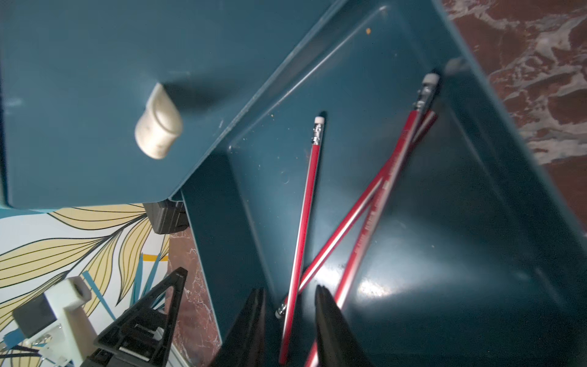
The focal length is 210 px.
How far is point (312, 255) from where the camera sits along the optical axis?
16.5cm

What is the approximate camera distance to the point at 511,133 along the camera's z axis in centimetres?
6.5

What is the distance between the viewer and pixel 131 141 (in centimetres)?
9.2

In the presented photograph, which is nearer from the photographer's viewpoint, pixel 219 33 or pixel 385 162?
pixel 219 33

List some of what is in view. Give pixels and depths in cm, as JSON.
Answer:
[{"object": "drawer", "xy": [95, 79], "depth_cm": 6.6}, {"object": "red pencil", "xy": [305, 203], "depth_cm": 15.9}]

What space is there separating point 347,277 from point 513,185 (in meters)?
0.097

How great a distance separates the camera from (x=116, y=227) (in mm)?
490

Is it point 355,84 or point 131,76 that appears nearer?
point 131,76

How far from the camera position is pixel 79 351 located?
20.3cm

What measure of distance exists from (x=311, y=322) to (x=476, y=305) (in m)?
0.111

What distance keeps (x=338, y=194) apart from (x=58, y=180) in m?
0.155

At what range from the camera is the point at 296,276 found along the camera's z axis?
0.541 feet

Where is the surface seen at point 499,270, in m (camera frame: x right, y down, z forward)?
(0.106, 0.042, 0.103)

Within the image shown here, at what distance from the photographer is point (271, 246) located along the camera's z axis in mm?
192

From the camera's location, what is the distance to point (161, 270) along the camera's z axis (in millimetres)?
577

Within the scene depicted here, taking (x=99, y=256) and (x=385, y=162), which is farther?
(x=99, y=256)

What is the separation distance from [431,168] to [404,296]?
7.5 cm

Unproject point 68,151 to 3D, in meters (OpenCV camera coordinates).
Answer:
(-0.091, -0.011, 0.085)
